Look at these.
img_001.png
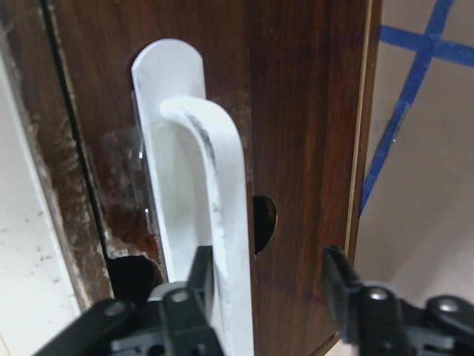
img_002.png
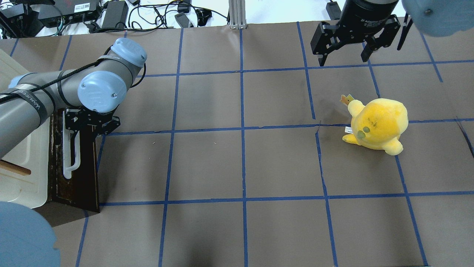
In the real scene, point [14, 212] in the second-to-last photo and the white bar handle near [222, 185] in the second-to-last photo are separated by 3 inches, point to point.
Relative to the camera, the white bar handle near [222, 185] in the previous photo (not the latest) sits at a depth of 5 inches.
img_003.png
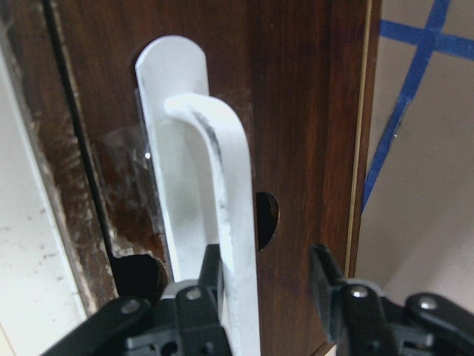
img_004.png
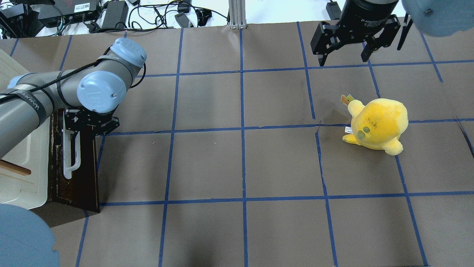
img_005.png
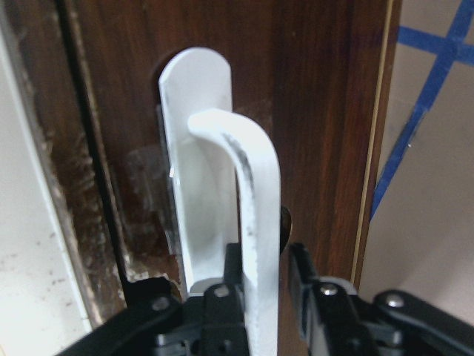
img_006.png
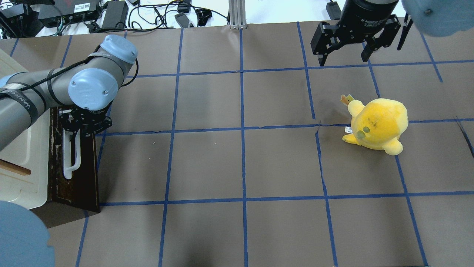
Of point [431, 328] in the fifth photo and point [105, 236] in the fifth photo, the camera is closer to point [431, 328] in the fifth photo.
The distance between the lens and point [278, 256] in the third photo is 9 inches.
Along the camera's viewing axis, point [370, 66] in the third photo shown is 9 inches out.
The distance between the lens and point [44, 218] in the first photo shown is 5 inches.
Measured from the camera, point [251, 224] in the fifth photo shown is 4 inches away.
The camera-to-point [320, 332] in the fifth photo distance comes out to 4 inches.
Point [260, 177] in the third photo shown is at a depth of 7 inches.
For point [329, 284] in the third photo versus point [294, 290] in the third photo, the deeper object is point [294, 290] in the third photo.
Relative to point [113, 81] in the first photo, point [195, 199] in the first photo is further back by 1 inch.
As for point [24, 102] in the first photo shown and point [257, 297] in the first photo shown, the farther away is point [257, 297] in the first photo shown.
